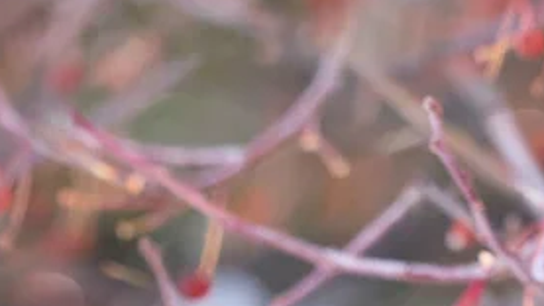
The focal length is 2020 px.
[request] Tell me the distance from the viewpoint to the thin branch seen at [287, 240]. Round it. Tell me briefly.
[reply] 85 centimeters.
